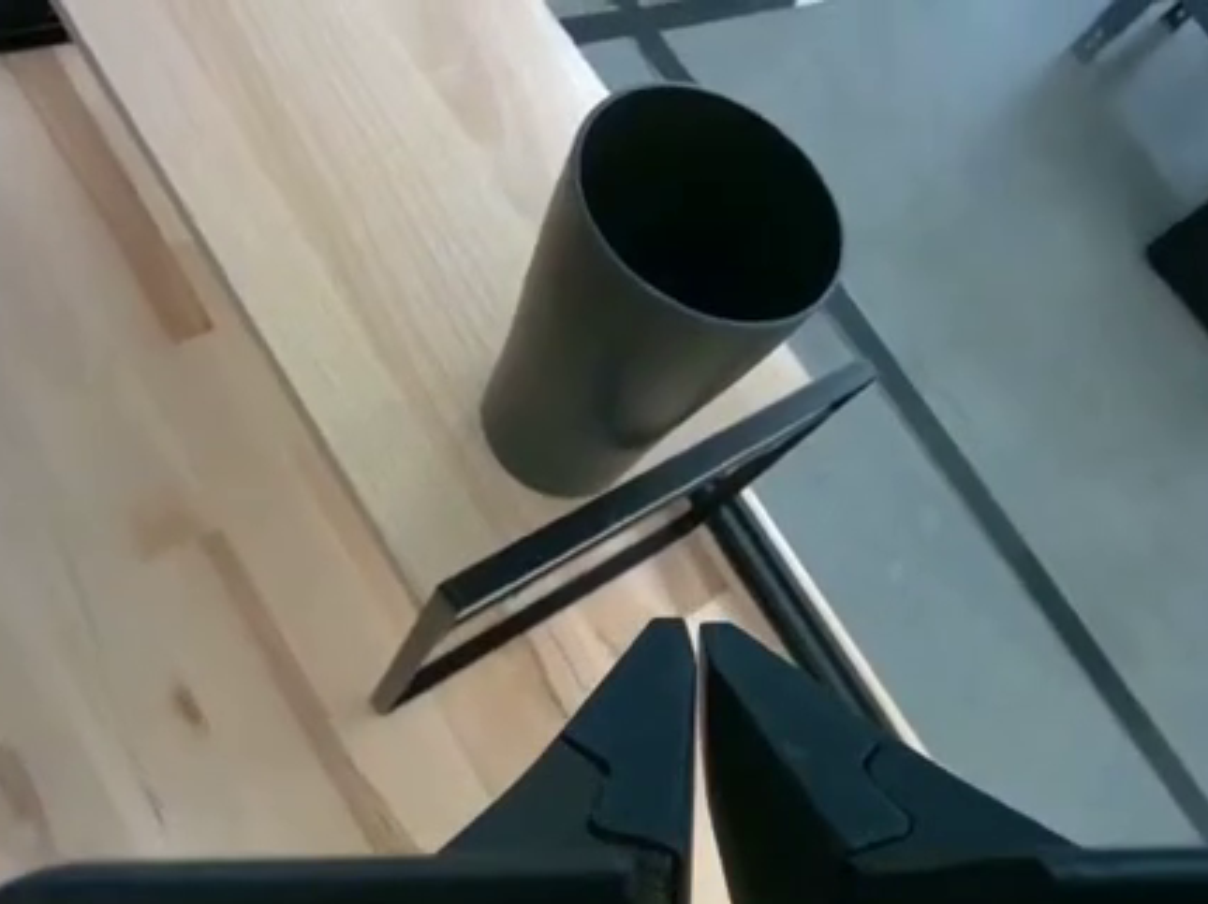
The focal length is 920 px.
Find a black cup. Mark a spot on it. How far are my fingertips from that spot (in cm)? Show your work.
Where the fingertips would meet: pixel (715, 656), depth ≈ 10.9 cm
Black cup: pixel (692, 237), depth ≈ 27.5 cm
Forward = object depth - fingertip depth = 27.5 - 10.9 = 16.6 cm
Right of the fingertips ≈ 0.9 cm
Down from the fingertips ≈ -9.8 cm
Total distance = √(forward² + right² + down²) = √(16.6² + 0.9² + (-9.8)²) = 19.3 cm
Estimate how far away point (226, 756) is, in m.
0.391
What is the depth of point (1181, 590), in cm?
193.0
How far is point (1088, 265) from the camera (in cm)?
224.3
